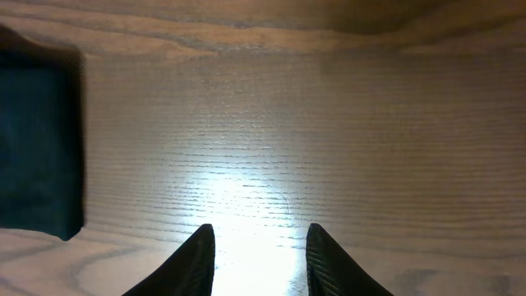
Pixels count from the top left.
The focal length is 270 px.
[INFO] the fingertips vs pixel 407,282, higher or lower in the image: higher
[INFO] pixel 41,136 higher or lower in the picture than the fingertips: higher
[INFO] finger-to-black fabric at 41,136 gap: 24.2 cm
